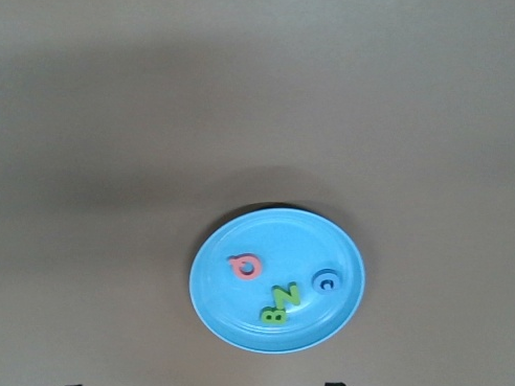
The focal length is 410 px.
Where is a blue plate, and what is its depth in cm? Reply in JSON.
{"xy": [276, 277], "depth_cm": 48.3}
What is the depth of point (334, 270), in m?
0.476
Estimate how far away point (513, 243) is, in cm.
45.9
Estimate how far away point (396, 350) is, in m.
0.538
